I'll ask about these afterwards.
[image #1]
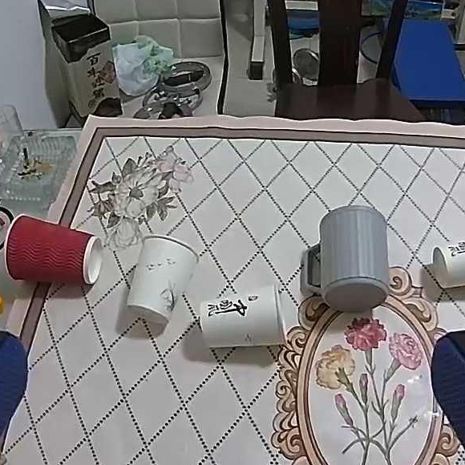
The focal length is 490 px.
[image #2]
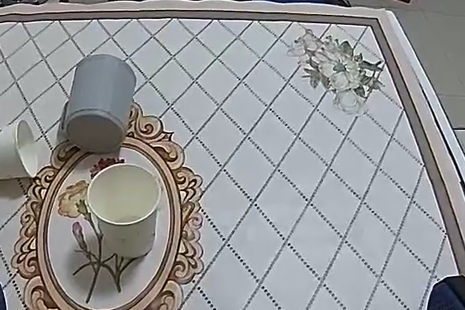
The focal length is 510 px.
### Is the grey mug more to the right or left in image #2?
left

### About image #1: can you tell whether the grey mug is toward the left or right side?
right

